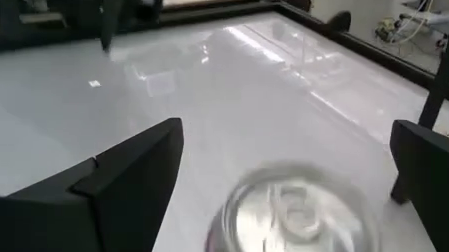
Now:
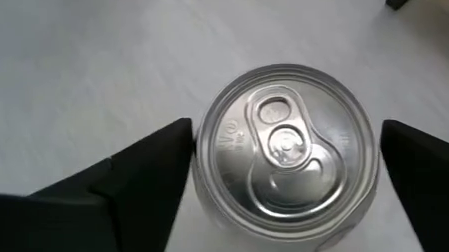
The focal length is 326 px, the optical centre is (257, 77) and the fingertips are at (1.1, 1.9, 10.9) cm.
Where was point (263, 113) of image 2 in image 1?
[283, 199]
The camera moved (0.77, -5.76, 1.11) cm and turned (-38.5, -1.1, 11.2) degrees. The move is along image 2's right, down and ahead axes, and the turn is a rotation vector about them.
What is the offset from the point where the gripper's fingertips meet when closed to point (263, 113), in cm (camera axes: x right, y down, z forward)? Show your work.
Match in image 1: (283, 199)
Lens distortion: small
With the camera's turn undone = (283, 199) rotated by (38.5, 1.1, -11.2) degrees = (290, -36)
Shift in y = -36 - 113 = -149 px
Pixels from centre = -36 - 77 = -113 px
Depth = (focal length * move down - pixels from centre * move ahead) / shift = (326 * (-5.76) - (-113) * 1.11) / (-149) = (-1877.76 - (-125.43)) / (-149) = -1752.33 / (-149) = 11.8 cm
Right of the camera = (x - centre x) * depth / focal length = (263 - 257) * 11.8 / 326 = 0.2 cm
Down from the camera = (y - centre y) * depth / focal length = (113 - 77) * 11.8 / 326 = 1.3 cm
Offset = (right, down, depth) - fingertips = (0.2, 1.3, 11.8) - (1.1, 1.9, 10.9) = (-0.9, -0.6, 0.9) cm
Would closing now pinch that exact spot? maybe
